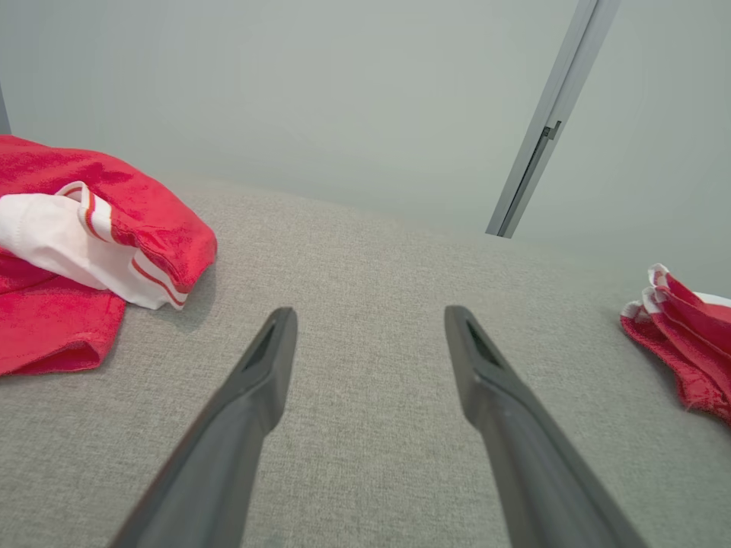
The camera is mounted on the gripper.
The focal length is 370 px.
I need the actual distance from the point at (93, 422) to the point at (655, 62), not the on-screen one. Report lengths in inches. 30.4 inches.
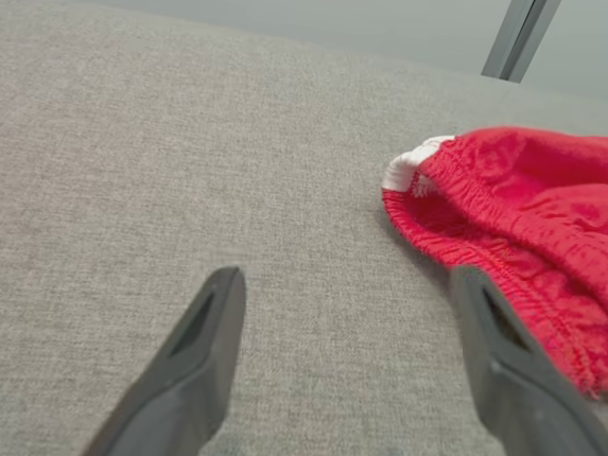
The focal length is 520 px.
I need the actual distance from the point at (551, 178) to the point at (44, 426), not the on-screen one. Report lengths in inches. 7.3 inches.
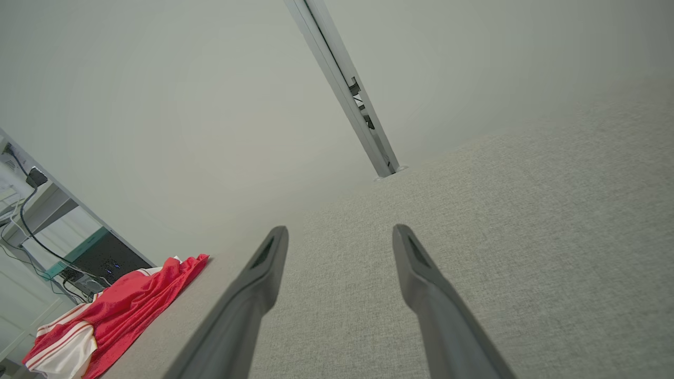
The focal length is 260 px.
I need the actual distance from the point at (331, 277) to the point at (334, 352), not the on-screen one. Report lengths in inches. 3.0 inches.
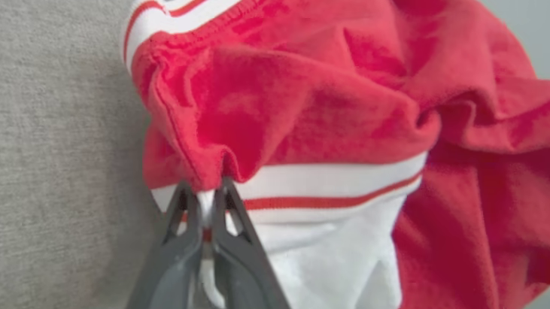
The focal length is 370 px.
I need the actual distance from the point at (487, 291) to the point at (79, 271), not the on-screen one. Report lengths in inches. 6.0 inches.
